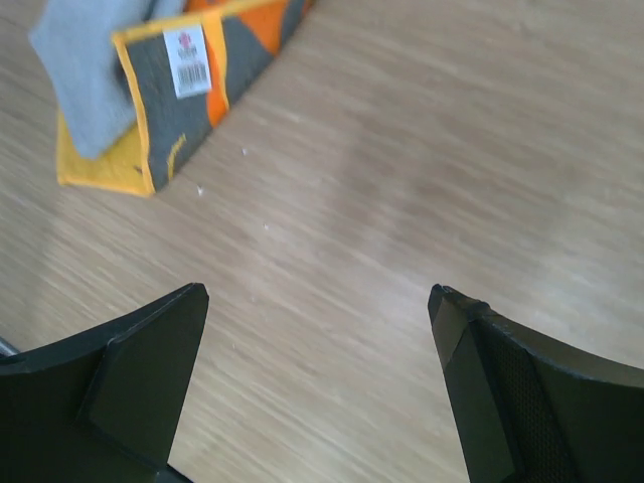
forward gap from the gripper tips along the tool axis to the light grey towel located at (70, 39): 26 cm.
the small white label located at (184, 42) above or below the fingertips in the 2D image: Above.
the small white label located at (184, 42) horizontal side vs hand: Left.
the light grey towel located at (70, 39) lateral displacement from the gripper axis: Left: 21 cm.
